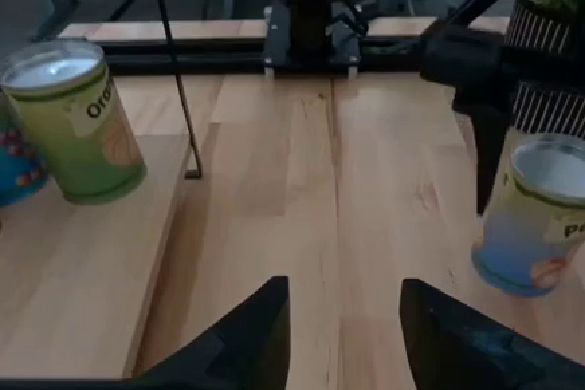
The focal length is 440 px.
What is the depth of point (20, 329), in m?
0.252
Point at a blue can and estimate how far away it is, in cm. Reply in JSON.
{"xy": [562, 180], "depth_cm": 26.8}
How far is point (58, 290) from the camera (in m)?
0.272
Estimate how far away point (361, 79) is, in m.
0.551
